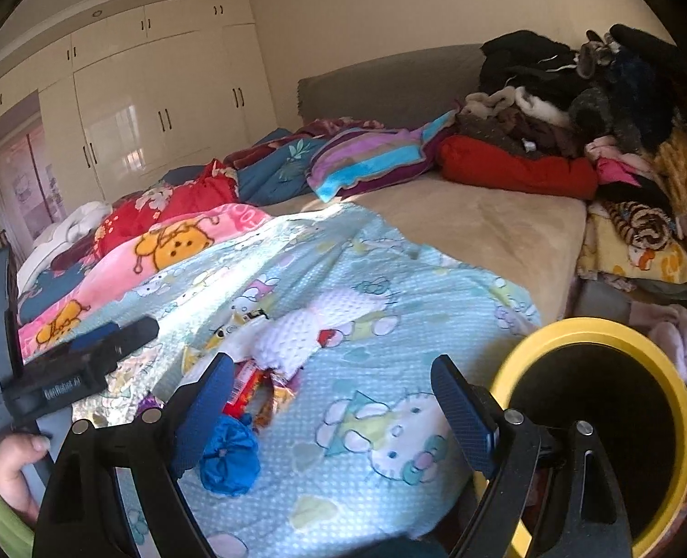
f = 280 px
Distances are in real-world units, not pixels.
| pixel <450, 507> to pixel <309, 116> straight line | 2376 mm |
| farther one between pixel <240, 177> and pixel <309, 116> | Pixel <309, 116> |
| pixel <359, 84> to pixel <240, 177> straight line | 1279 mm |
| pixel <359, 84> camera depth | 1540 mm |
| pixel <220, 470> distance to camera | 167 mm |
